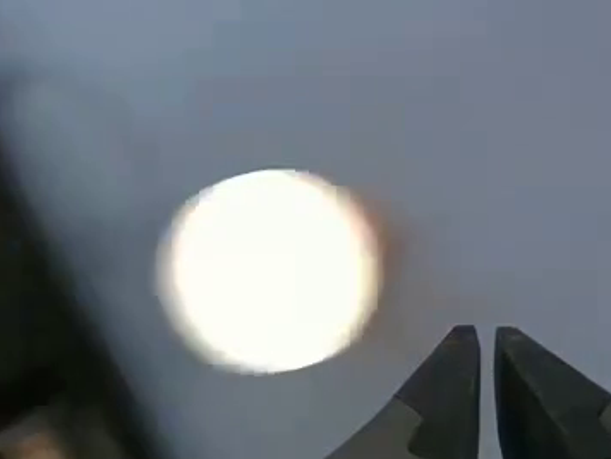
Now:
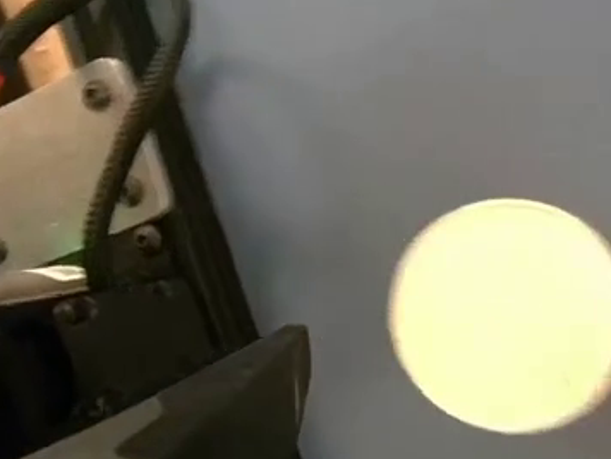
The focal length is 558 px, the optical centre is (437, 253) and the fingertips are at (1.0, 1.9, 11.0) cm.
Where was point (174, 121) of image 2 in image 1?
out of view
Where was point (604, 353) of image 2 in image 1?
[349, 308]
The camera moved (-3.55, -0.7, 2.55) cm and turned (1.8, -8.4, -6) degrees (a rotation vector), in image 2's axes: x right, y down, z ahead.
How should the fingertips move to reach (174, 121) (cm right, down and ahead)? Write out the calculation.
In image 1: out of view, so can't triangulate
Depth ~ 17.9 cm
Right of the camera = (x - centre x) * depth / focal length = (174 - 437) * 17.9 / 558 = -8.4 cm
Down from the camera = (y - centre y) * depth / focal length = (121 - 253) * 17.9 / 558 = -4.2 cm
From the fingertips = (right, down, depth) - fingertips = (-8.4, -4.2, 17.9) - (1.0, 1.9, 11.0) = (-9.4, -6.1, 6.9) cm
Would the fingertips close on that exact spot? no
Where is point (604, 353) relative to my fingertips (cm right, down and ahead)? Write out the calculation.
In image 1: (349, 308)
Lens distortion: small
Corrected for the turn = (349, 308) rotated by (-1.8, 8.4, 6) degrees = (425, 320)
Disparity in x = 425 - 604 = -179 px
Pixels from centre = 425 - 437 = -12 px
Depth = (focal length * move right - pixels from centre * move ahead) / disparity = (558 * (-3.55) - (-12) * 2.55) / (-179) = (-1980.9 - (-30.6)) / (-179) = -1950.3 / (-179) = 10.9 cm
Right of the camera = (x - centre x) * depth / focal length = (604 - 437) * 10.9 / 558 = 3.3 cm
Down from the camera = (y - centre y) * depth / focal length = (353 - 253) * 10.9 / 558 = 2.0 cm
From the fingertips = (right, down, depth) - fingertips = (3.3, 2.0, 10.9) - (1.0, 1.9, 11.0) = (2.3, 0.1, -0.1) cm
Would the fingertips close on that exact spot? maybe
